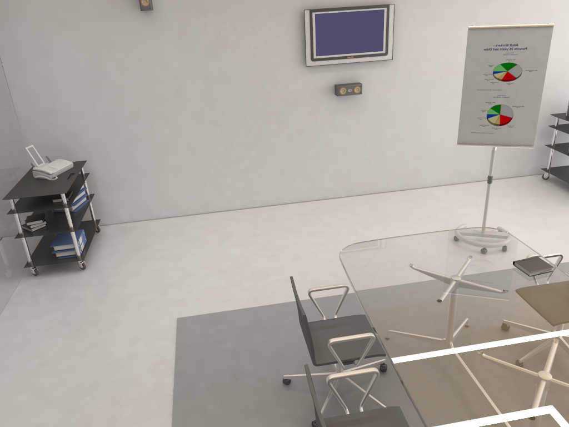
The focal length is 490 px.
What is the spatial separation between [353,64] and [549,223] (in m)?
2.78

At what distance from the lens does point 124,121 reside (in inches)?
215

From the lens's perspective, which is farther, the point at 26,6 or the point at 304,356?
the point at 26,6

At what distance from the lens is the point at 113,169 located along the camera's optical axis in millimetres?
5666

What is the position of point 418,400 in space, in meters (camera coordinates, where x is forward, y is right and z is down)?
(2.27, 0.62, 0.86)

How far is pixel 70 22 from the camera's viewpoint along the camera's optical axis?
4.99 m

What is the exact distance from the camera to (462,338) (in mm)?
2642

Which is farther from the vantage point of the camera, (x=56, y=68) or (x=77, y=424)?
(x=56, y=68)

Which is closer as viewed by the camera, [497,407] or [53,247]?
[497,407]

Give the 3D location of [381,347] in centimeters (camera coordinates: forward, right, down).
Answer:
(307, 60, 83)

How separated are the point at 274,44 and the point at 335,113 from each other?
42.3 inches

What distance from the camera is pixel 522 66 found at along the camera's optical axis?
4246 mm

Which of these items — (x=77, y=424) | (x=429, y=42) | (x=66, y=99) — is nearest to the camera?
(x=77, y=424)

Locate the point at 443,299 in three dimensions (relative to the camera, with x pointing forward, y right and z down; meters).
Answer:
(2.97, 0.96, 0.52)

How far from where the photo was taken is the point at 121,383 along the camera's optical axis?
3.49 metres

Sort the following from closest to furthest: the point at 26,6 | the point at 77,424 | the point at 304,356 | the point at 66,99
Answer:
the point at 77,424, the point at 304,356, the point at 26,6, the point at 66,99

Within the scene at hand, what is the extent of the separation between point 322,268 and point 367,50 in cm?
255

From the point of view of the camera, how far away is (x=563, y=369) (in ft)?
7.88

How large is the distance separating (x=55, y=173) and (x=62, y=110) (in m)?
0.77

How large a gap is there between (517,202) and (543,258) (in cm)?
277

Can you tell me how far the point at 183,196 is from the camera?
5.94m

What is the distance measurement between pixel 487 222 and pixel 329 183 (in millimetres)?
1898

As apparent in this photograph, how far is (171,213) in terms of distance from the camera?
6.00 m
